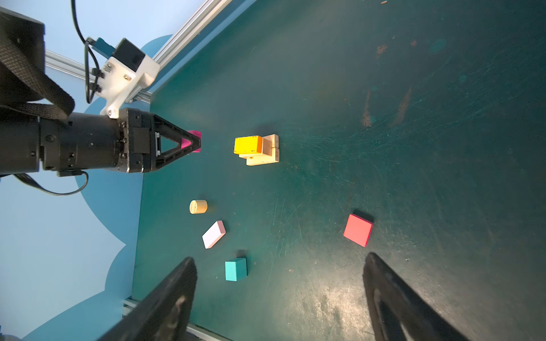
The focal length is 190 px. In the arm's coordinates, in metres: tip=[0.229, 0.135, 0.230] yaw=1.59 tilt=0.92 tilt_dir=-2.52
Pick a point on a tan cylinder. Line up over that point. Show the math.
Tan cylinder: pixel (198, 205)
Going straight down, the gripper lands at: (364, 229)
Offset right in the image ≈ -0.364 m
Offset up in the image ≈ 0.035 m
Image right, in the arm's axes = (cos(yaw), sin(yaw)) = (cos(1.59), sin(1.59)) = (-0.019, 1.000)
Image up, in the arm's axes = (-sin(yaw), cos(yaw)) = (-1.000, -0.019)
Move = offset right × image right + offset up × image up = -0.364 × (-0.019, 1.000) + 0.035 × (-1.000, -0.019) = (-0.028, -0.365) m
New position = tip + move = (0.229, 0.135) + (-0.028, -0.365) = (0.201, -0.230) m
Distance to move = √((-0.028)² + (-0.365)²) = 0.366 m
Already lined up (within 0.02 m)? 0.366 ≥ 0.02, so no
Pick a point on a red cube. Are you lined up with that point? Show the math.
Red cube: pixel (357, 232)
Going straight down, the gripper lands at: (364, 229)
Offset right in the image ≈ -0.010 m
Offset up in the image ≈ -0.004 m
Image right, in the arm's axes = (cos(yaw), sin(yaw)) = (cos(1.59), sin(1.59)) = (-0.019, 1.000)
Image up, in the arm's axes = (-sin(yaw), cos(yaw)) = (-1.000, -0.019)
Move = offset right × image right + offset up × image up = -0.010 × (-0.019, 1.000) + (-0.004) × (-1.000, -0.019) = (0.004, -0.010) m
New position = tip + move = (0.229, 0.135) + (0.004, -0.010) = (0.233, 0.125) m
Distance to move = √(0.004² + (-0.010)²) = 0.011 m
Lined up (within 0.02 m)? 0.011 < 0.02, so yes
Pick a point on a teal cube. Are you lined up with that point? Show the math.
Teal cube: pixel (236, 266)
Going straight down, the gripper lands at: (364, 229)
Offset right in the image ≈ -0.228 m
Offset up in the image ≈ -0.073 m
Image right, in the arm's axes = (cos(yaw), sin(yaw)) = (cos(1.59), sin(1.59)) = (-0.019, 1.000)
Image up, in the arm's axes = (-sin(yaw), cos(yaw)) = (-1.000, -0.019)
Move = offset right × image right + offset up × image up = -0.228 × (-0.019, 1.000) + (-0.073) × (-1.000, -0.019) = (0.077, -0.227) m
New position = tip + move = (0.229, 0.135) + (0.077, -0.227) = (0.306, -0.092) m
Distance to move = √(0.077² + (-0.227)²) = 0.240 m
Lined up (within 0.02 m)? 0.240 ≥ 0.02, so no
